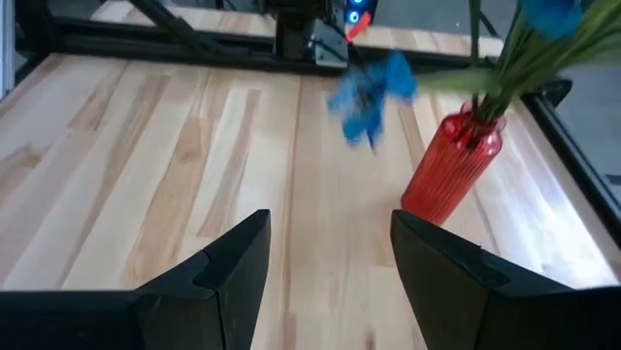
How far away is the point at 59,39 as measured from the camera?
0.46 metres

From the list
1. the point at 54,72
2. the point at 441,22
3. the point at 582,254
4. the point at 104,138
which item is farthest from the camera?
the point at 441,22

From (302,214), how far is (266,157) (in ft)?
0.29

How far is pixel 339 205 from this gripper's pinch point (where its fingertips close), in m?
0.23

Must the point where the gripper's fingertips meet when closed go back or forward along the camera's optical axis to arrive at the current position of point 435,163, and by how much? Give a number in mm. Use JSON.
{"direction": "forward", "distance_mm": 167}

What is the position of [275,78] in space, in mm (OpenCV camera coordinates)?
(-51, -140, 474)

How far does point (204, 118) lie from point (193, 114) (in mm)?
17

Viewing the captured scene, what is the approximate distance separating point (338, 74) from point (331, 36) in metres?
0.06

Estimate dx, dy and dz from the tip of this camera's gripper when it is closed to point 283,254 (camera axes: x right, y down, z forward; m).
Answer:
(-0.034, 0.058, 0.187)

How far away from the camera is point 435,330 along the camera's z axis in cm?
8.1

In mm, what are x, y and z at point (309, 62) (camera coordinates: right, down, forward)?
(0, -164, 474)

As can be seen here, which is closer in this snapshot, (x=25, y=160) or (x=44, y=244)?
(x=44, y=244)

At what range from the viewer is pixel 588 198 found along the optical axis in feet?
1.20

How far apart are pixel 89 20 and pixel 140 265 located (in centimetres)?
43.9

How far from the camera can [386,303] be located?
275 mm

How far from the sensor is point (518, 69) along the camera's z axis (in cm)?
20.2

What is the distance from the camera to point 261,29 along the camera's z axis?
563 mm

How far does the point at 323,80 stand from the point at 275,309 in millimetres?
339

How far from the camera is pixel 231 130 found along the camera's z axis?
1.293 feet

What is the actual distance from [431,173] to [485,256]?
22.3cm

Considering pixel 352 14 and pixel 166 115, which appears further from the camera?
pixel 352 14

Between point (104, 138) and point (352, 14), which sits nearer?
point (104, 138)

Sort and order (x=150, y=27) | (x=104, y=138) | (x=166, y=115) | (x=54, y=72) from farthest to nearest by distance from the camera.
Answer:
(x=150, y=27), (x=54, y=72), (x=166, y=115), (x=104, y=138)

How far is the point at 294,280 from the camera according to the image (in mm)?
281

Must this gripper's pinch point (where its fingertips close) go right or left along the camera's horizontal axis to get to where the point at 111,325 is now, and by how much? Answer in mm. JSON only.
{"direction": "left", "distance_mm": 32}

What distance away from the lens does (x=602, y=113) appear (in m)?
1.92

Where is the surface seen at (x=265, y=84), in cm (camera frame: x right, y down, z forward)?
(-6.4, -12.8, 46.2)
